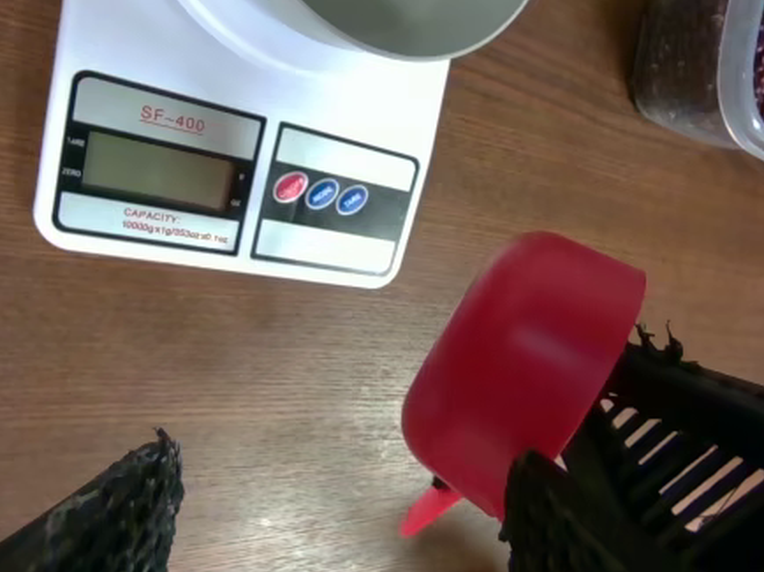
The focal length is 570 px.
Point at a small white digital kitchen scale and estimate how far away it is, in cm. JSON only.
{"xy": [240, 134], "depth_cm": 21.9}
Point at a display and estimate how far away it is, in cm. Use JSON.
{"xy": [138, 168], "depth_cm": 20.6}
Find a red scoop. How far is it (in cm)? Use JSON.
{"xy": [525, 352], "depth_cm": 11.3}
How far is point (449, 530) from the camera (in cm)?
33.7
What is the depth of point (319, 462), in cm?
28.6
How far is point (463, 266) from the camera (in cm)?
30.8
